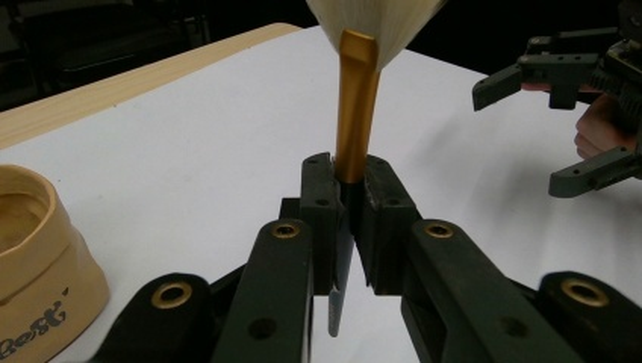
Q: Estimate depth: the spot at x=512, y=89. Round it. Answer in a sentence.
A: From where the picture was taken, the spot at x=512, y=89 is about 10in away.
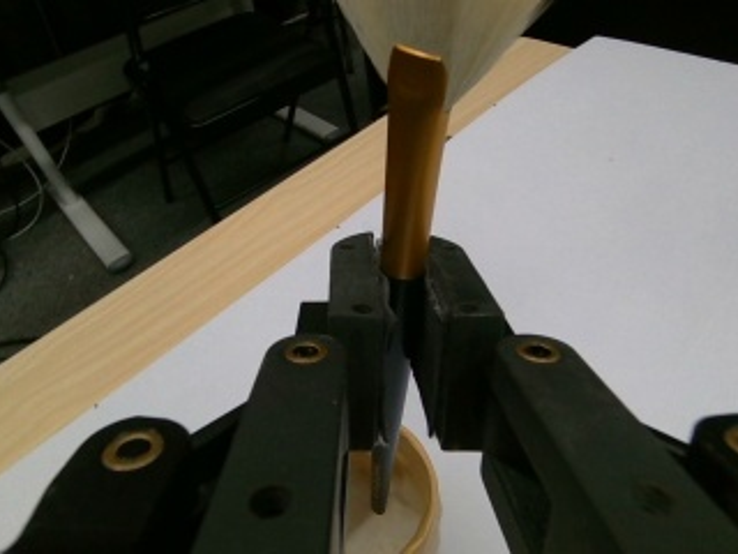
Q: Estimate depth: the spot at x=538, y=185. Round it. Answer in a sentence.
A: From where the picture was taken, the spot at x=538, y=185 is about 15in away.
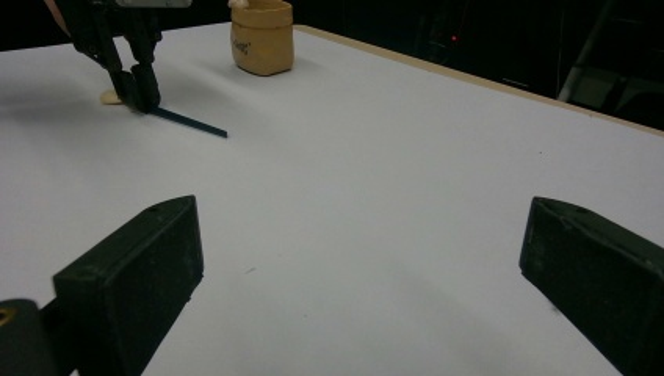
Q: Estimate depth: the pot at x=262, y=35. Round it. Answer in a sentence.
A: From where the picture was taken, the pot at x=262, y=35 is about 16in away.
